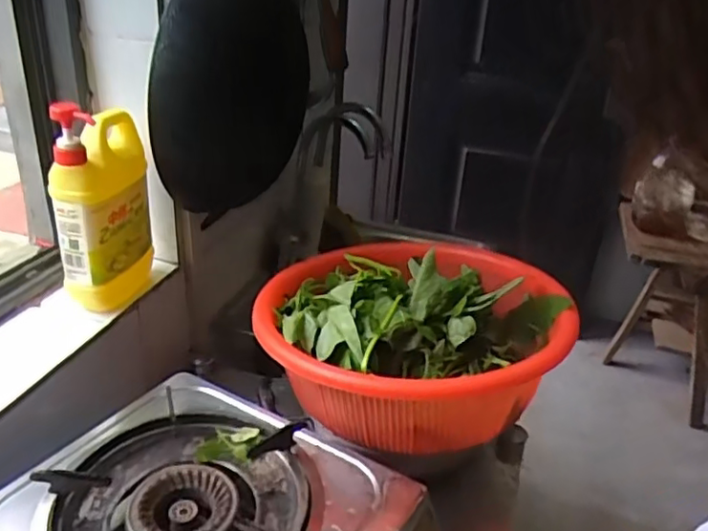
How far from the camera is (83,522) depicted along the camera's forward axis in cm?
56.7

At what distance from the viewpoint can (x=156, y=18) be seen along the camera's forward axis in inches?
32.19

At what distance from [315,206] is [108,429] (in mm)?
761

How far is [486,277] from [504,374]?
0.277 metres

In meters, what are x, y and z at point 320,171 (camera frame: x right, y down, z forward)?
(-0.065, -0.184, 1.220)

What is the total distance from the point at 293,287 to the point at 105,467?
30.6cm

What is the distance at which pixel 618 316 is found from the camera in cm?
248.5

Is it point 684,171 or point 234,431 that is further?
point 684,171

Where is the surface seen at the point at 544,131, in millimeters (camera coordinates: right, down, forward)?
(802, -566, 2632)

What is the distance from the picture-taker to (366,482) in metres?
0.604

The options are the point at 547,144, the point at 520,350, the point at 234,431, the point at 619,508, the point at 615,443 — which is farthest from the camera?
the point at 547,144

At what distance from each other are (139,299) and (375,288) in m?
0.313

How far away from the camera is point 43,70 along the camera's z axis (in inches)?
31.55

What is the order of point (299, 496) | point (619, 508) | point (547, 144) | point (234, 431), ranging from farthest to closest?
point (547, 144) > point (619, 508) > point (234, 431) > point (299, 496)

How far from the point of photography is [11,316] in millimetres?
755

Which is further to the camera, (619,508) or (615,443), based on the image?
(615,443)

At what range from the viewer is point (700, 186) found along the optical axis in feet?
6.810

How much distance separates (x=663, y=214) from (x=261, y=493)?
1.833 m

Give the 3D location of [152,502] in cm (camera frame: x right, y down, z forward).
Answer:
(-19.0, 22.3, 58.6)

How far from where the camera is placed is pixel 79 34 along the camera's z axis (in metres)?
0.761

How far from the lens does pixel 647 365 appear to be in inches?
92.67

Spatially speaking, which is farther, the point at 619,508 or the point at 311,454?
the point at 619,508

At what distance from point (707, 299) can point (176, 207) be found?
1.739 meters
